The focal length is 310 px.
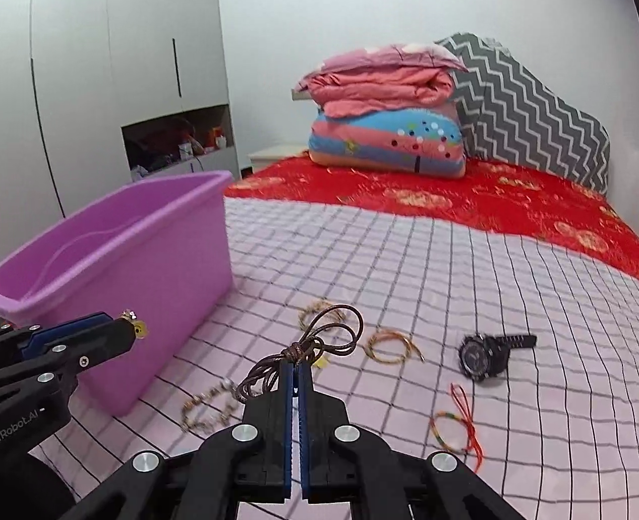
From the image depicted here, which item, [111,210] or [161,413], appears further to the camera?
[111,210]

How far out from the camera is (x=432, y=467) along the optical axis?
61 millimetres

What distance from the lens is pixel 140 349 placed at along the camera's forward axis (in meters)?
0.298

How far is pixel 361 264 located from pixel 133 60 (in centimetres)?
193.4

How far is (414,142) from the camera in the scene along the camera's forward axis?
3.505 ft

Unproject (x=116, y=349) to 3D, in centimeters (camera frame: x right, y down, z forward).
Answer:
(-10.2, 4.2, 12.7)

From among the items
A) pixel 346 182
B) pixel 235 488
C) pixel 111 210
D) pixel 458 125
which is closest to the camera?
pixel 235 488

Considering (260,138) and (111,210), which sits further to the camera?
(260,138)

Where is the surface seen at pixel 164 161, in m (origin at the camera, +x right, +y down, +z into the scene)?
(-1.103, -0.750, 1.983)

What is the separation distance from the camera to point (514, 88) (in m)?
1.268

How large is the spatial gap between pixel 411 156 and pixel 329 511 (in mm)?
1142

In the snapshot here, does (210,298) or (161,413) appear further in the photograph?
(210,298)

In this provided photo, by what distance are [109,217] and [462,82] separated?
5.767 ft

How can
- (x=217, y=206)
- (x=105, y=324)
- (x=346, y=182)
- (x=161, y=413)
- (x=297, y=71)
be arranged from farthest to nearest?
(x=297, y=71), (x=346, y=182), (x=217, y=206), (x=161, y=413), (x=105, y=324)

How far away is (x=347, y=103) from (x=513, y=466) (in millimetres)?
1229

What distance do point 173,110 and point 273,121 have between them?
30.34 inches

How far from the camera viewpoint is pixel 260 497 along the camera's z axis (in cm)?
5.9

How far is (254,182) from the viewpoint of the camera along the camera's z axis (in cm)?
113.7

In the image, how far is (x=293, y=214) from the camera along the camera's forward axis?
0.790m

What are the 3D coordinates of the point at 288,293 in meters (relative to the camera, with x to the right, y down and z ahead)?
(-0.049, 0.052, 0.484)

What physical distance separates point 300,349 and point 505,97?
6.086 ft

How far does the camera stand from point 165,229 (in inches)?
12.24

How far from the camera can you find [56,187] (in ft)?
3.842
